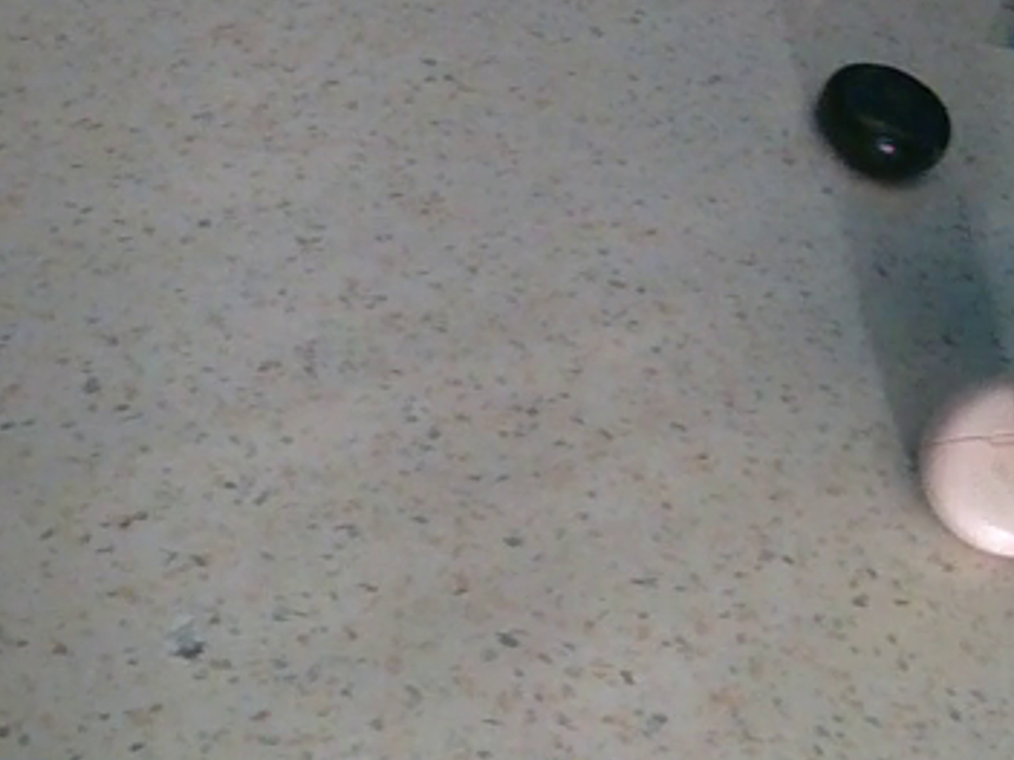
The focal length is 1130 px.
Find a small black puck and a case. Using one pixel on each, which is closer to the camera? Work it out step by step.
Small black puck: pixel (882, 119), depth ≈ 39.1 cm
Case: pixel (1001, 492), depth ≈ 30.3 cm
Depths: 30.3 < 39.1
Closer to the camera: case
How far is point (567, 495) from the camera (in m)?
0.29
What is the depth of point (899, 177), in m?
0.40
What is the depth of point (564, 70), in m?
0.40
